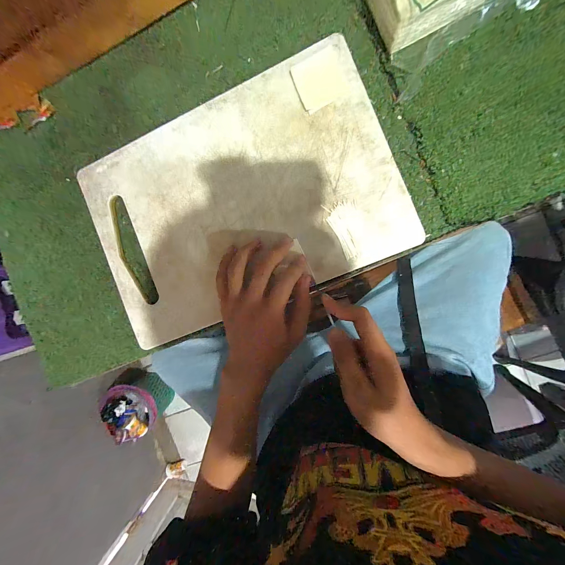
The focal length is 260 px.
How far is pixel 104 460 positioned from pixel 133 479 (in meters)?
0.24

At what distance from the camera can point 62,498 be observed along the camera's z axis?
3.708 feet

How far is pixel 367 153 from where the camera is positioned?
268 millimetres

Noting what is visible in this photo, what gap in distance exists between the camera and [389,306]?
0.47 metres

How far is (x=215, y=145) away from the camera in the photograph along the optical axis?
289 mm

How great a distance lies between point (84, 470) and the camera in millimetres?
1204

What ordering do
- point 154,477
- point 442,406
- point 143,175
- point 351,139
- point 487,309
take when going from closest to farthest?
point 351,139 → point 143,175 → point 442,406 → point 487,309 → point 154,477

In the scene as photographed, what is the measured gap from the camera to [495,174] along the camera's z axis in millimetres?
258

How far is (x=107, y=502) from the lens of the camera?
1.30 meters

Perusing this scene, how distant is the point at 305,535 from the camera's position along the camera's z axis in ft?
0.76

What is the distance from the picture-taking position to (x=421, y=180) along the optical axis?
270 mm

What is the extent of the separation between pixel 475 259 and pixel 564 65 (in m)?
0.27

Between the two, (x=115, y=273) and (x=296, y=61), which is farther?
(x=115, y=273)

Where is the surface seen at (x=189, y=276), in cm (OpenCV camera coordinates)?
(-10.9, -0.8, 30.1)

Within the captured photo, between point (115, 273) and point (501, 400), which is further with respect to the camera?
point (501, 400)

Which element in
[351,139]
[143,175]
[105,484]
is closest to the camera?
[351,139]

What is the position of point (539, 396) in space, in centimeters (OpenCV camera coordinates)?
(107.1, 47.7, 107.0)

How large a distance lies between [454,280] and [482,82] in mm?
286

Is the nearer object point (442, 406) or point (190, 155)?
point (190, 155)

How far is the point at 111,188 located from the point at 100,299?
14.1cm

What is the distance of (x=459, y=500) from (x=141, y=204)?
0.43 metres

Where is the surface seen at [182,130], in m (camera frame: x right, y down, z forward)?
(-0.116, -0.175, 0.295)

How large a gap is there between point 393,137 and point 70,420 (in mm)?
1551
